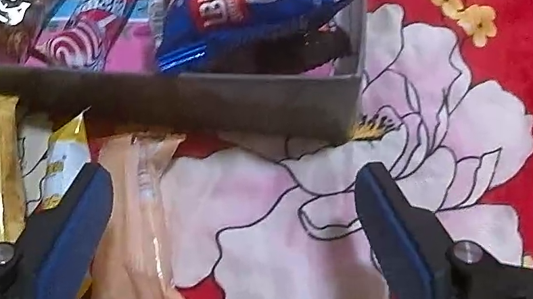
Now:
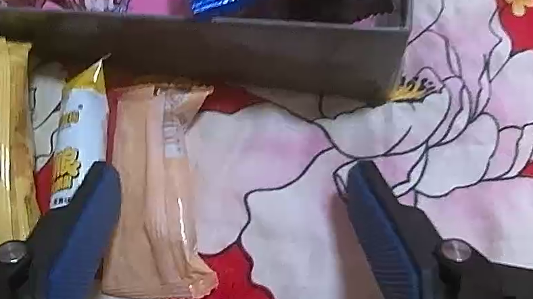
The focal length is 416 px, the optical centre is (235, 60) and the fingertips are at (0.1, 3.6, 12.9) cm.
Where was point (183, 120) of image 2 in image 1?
[158, 166]
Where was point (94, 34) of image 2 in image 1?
[76, 87]
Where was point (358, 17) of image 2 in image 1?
[318, 63]
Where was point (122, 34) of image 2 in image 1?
[102, 86]
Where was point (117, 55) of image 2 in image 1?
[97, 106]
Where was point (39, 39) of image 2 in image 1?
[25, 92]
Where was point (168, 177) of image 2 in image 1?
[144, 220]
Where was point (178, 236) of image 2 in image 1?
[155, 272]
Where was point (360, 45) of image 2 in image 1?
[321, 89]
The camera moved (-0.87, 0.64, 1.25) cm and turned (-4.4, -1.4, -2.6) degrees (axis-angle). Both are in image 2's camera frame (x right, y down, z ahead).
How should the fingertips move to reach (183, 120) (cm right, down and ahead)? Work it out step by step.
Match in image 1: (158, 166)
Lens distortion: too large to triangulate
Depth ≈ 13.9 cm
Right of the camera = (x - centre x) * depth / focal length = (183 - 235) * 13.9 / 416 = -1.7 cm
Down from the camera = (y - centre y) * depth / focal length = (120 - 60) * 13.9 / 416 = 2.0 cm
From the fingertips = (right, down, depth) - fingertips = (-1.7, 2.0, 13.9) - (0.1, 3.6, 12.9) = (-1.8, -1.6, 1.0) cm
Between the fingers? maybe
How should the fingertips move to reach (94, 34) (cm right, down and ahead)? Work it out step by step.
Match in image 1: (76, 87)
Lens distortion: too large to triangulate
Depth ≈ 15.3 cm
Right of the camera ≈ -5.4 cm
Down from the camera ≈ -1.0 cm
From the fingertips = (right, down, depth) - fingertips = (-5.4, -1.0, 15.3) - (0.1, 3.6, 12.9) = (-5.5, -4.6, 2.4) cm
Between the fingers? no
